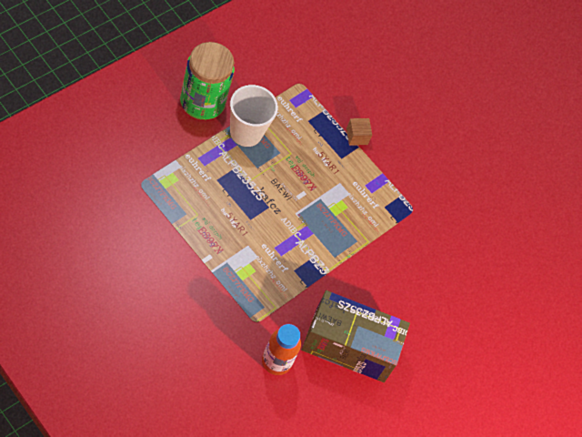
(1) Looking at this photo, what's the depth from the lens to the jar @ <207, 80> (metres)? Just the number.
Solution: 1.98
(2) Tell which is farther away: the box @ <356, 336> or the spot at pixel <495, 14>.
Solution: spot at pixel <495, 14>
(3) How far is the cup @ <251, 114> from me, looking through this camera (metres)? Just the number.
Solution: 2.08
